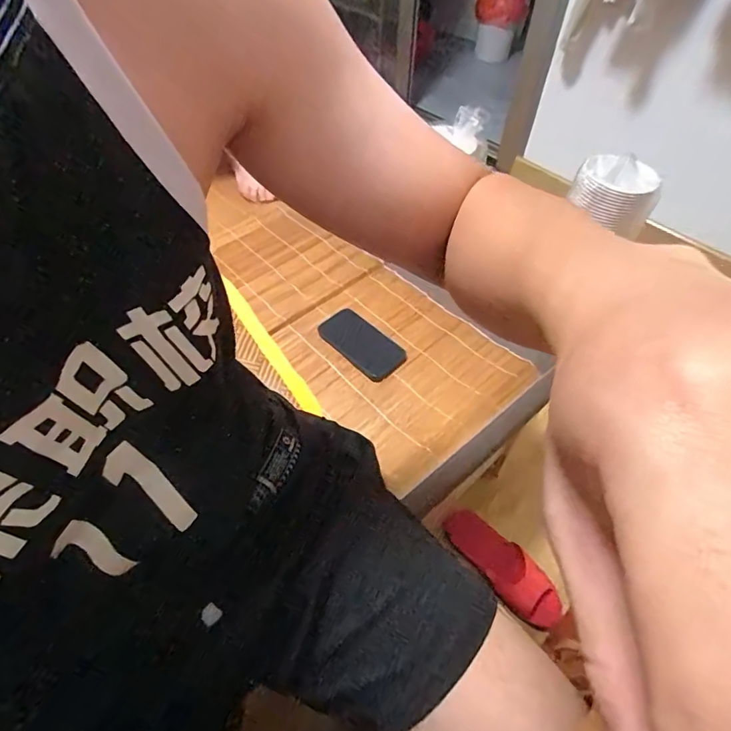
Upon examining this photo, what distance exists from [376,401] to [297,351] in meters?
0.162

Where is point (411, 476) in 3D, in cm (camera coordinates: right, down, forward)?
(6.0, 14.7, 63.0)

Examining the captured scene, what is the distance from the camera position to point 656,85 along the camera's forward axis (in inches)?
53.27

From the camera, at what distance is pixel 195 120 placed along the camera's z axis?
24.7cm

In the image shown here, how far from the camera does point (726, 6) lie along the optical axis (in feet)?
3.622

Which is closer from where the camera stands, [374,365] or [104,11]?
[104,11]

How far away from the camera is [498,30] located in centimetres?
207.7

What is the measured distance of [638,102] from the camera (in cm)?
142.0

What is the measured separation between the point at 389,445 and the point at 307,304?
1.008 ft

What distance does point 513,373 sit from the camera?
71.1 centimetres

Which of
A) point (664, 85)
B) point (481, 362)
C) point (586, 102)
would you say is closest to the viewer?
point (481, 362)

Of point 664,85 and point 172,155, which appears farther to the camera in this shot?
point 664,85

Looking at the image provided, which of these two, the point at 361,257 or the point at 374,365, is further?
the point at 361,257

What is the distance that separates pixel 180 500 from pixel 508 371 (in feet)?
1.702

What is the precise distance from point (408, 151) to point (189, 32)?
0.437ft

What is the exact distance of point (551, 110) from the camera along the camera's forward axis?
160.6 cm

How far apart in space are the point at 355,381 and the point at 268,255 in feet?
1.112

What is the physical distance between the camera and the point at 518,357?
0.727 metres

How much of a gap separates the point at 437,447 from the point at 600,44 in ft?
4.383

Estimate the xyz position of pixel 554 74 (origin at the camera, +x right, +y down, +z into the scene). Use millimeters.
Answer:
(593, -912, 1489)

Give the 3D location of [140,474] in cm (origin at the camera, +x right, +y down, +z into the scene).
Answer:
(-15.5, 7.5, 32.8)

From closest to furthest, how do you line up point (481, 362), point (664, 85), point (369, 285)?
point (481, 362)
point (369, 285)
point (664, 85)

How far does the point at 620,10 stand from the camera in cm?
118.4
